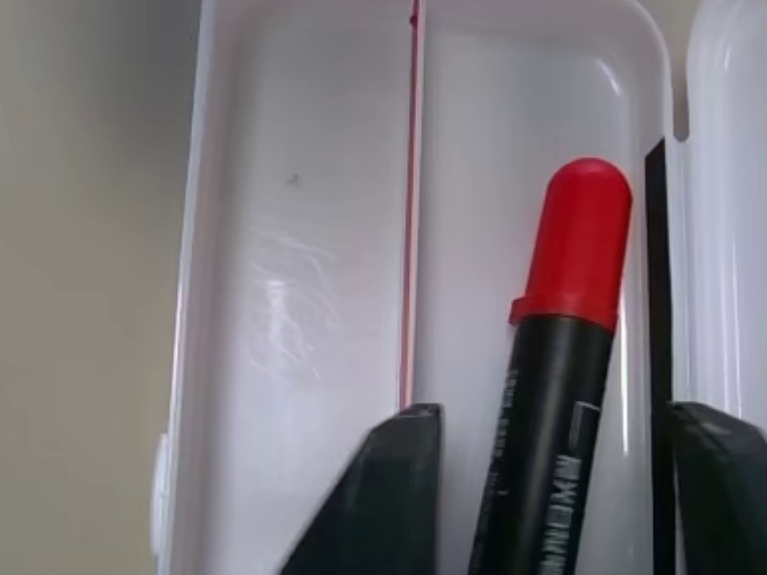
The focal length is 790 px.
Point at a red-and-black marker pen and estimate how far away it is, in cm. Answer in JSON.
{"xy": [546, 428], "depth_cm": 12.6}
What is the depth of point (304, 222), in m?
0.144
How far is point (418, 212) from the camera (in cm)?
14.7
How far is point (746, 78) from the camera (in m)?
0.144
